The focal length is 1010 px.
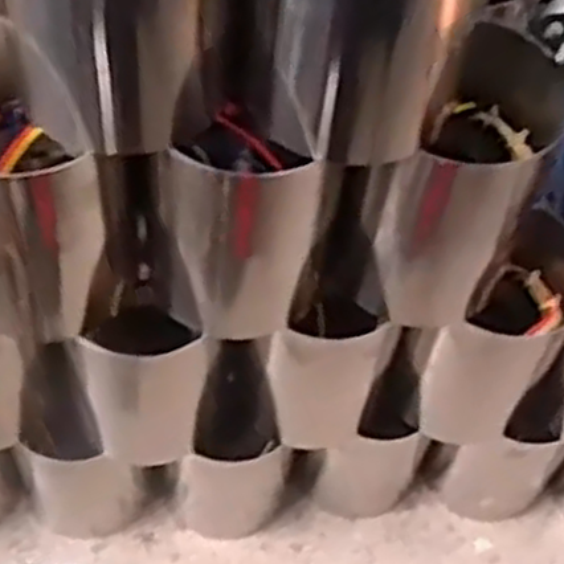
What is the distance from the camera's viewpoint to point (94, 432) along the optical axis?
0.75 meters

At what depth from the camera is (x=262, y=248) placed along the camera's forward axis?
615 millimetres

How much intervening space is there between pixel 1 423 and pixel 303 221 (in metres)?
0.31

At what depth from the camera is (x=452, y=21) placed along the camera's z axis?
498 millimetres

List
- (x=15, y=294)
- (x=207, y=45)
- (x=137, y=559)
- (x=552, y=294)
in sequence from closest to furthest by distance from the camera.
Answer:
(x=207, y=45) < (x=15, y=294) < (x=552, y=294) < (x=137, y=559)

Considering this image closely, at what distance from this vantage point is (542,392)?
2.565ft

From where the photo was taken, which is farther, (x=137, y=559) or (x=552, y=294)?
(x=137, y=559)

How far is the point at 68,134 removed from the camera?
523 mm

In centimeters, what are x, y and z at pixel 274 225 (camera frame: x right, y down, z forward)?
(-0.5, -3.4, 60.0)

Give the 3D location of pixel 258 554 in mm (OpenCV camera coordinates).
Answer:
(-21, 240, 893)

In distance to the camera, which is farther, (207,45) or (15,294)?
(15,294)

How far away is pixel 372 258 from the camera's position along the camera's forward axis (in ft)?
2.16

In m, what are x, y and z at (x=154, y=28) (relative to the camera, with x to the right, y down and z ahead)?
(-0.063, -0.125, 0.492)

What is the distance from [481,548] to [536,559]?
0.05 metres

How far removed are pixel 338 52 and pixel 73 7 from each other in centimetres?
13.1

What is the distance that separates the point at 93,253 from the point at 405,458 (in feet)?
1.28

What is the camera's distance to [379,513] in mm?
917

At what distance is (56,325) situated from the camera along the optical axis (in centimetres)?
65.7

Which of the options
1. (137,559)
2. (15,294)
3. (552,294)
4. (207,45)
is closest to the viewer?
(207,45)

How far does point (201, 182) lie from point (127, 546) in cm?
43.3

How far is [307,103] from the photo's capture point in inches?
20.59

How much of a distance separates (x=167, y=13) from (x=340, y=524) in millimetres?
565
